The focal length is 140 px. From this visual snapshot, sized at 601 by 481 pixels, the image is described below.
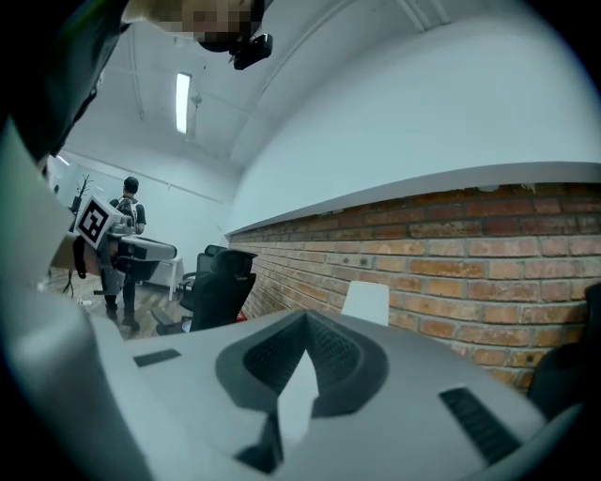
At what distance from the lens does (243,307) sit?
4.453 feet

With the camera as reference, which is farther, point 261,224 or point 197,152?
point 197,152

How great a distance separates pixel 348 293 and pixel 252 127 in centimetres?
264.9

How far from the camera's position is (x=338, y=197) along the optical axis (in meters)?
0.539

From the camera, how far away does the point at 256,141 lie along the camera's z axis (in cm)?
217.0

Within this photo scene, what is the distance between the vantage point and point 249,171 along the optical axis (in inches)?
93.44

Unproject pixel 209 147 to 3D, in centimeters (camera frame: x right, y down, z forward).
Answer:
(-206.4, -197.6, 242.7)

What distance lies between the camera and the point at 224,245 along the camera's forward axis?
9.411 ft

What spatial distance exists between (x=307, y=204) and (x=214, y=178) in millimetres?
3079

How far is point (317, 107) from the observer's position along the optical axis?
0.928 meters

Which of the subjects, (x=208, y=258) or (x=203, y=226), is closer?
(x=208, y=258)

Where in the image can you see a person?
(139,216)

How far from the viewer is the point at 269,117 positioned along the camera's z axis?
5.508ft

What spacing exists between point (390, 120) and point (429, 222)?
1.353 feet

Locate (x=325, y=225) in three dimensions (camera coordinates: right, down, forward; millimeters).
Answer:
(108, -69, 745)

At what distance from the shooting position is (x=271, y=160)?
1425mm

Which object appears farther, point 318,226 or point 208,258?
point 208,258

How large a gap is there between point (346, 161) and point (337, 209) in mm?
215
